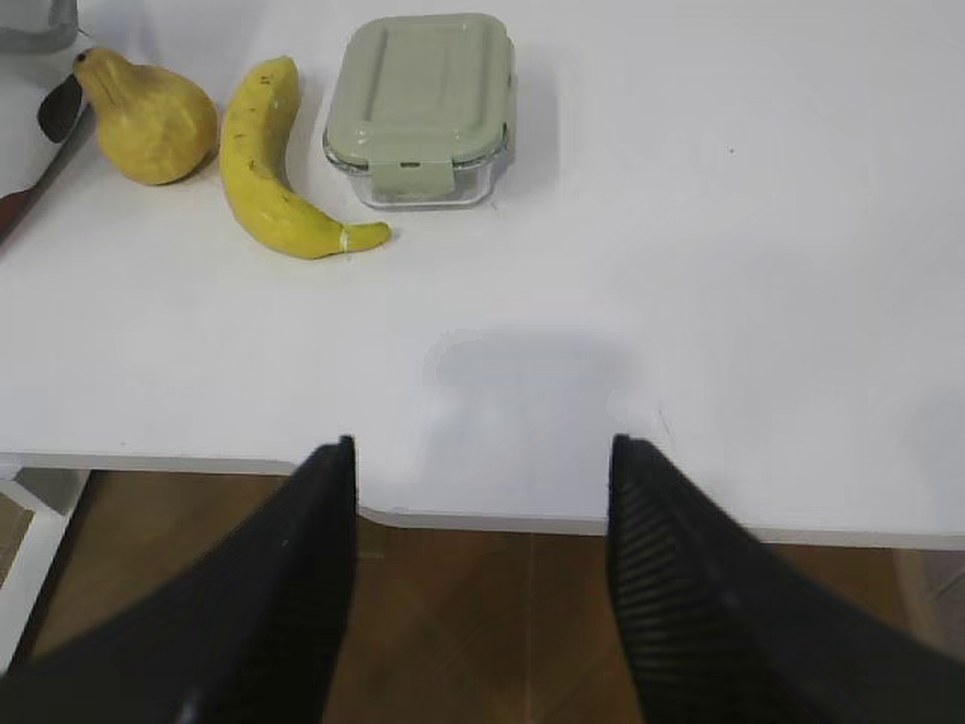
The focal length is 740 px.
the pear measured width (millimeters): 67
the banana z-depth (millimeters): 430
